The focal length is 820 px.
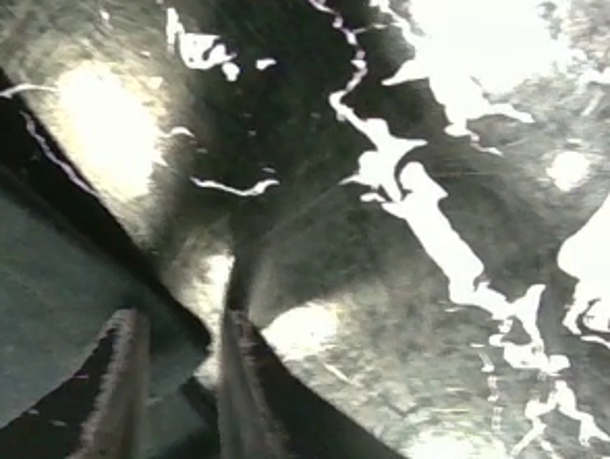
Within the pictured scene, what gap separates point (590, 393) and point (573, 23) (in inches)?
2.75

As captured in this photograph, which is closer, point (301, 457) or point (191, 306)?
point (301, 457)

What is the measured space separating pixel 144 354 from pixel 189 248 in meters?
0.020

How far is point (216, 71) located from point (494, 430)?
0.088m

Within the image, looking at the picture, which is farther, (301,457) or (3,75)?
(3,75)

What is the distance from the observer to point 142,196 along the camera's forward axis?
13.8 centimetres

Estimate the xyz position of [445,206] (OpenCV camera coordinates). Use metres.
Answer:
(0.023, -0.004, 0.138)

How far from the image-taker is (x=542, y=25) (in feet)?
0.406

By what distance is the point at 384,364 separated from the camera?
0.155 metres

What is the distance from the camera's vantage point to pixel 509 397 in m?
0.158

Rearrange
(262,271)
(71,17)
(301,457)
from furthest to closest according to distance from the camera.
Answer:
(262,271) → (71,17) → (301,457)

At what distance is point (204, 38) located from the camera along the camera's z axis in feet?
0.408

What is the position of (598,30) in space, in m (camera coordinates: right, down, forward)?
(0.042, -0.029, 0.124)

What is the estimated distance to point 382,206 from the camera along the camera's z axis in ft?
0.454

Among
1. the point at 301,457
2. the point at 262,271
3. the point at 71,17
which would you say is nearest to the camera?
the point at 301,457

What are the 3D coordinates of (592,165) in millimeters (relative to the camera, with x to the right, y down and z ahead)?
(45, -10, 135)

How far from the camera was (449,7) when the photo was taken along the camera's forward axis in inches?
4.82

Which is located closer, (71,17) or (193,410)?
(71,17)

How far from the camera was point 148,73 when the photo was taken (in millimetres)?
127

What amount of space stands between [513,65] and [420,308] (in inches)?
1.79

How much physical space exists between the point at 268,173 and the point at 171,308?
32 mm

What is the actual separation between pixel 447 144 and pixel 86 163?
5.9cm

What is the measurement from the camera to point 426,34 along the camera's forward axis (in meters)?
0.124
